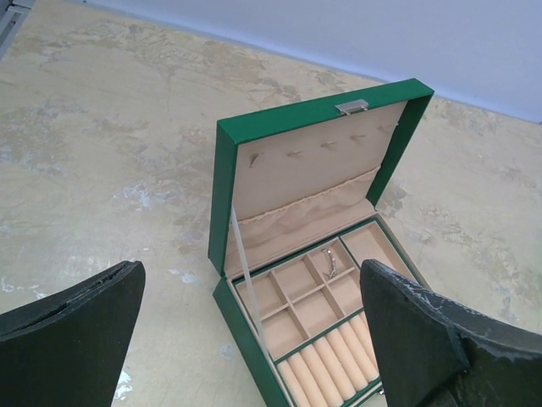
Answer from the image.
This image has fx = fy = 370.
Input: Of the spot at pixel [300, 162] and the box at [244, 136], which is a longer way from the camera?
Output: The spot at pixel [300, 162], by depth.
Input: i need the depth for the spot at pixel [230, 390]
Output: Its depth is about 14.6 inches.
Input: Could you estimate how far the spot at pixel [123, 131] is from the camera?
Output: It's roughly 19.4 inches from the lens.
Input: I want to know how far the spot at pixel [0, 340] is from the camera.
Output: 2.7 inches or so.
